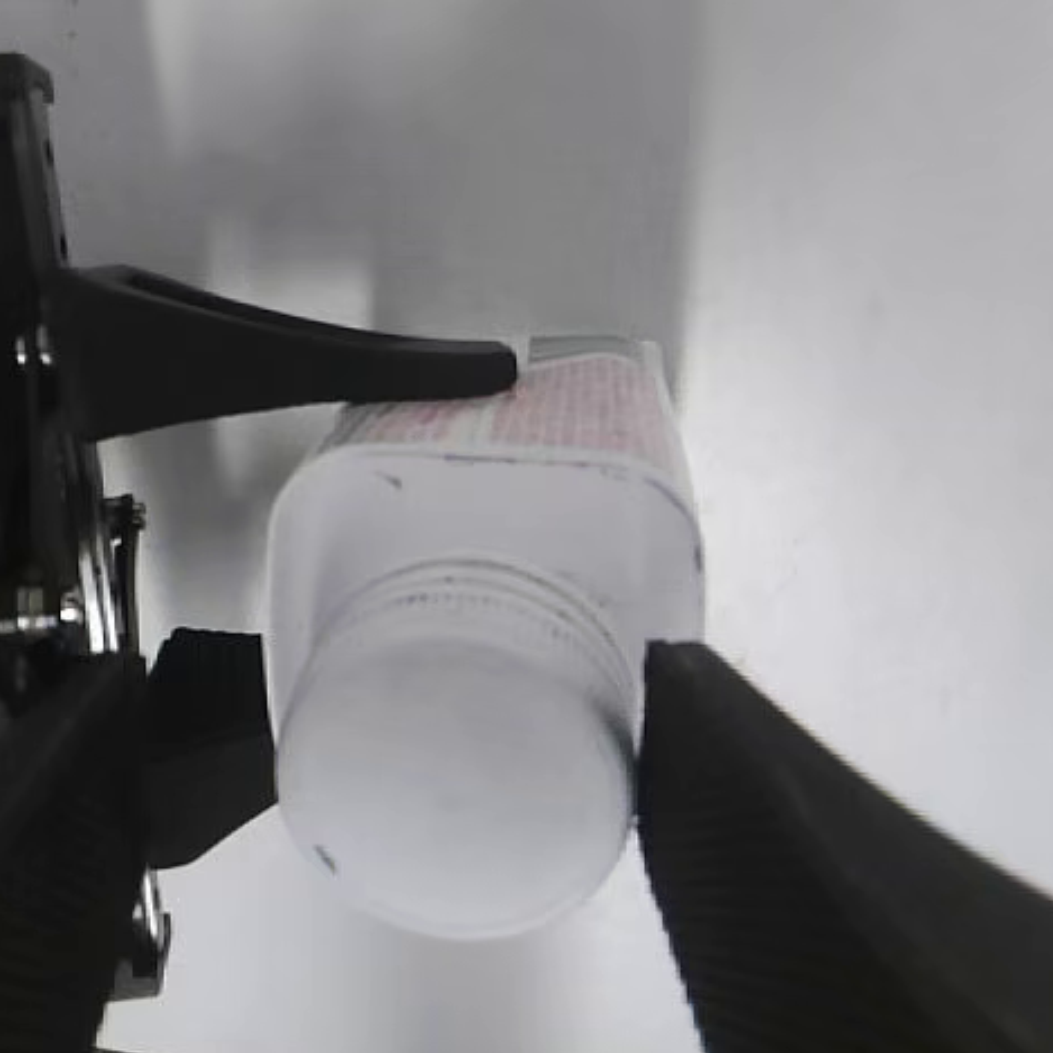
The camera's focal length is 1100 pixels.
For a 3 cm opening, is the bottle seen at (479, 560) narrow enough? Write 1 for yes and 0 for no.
0
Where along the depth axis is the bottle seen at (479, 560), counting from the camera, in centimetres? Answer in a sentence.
The camera is 13.0 cm from the bottle seen at (479, 560).
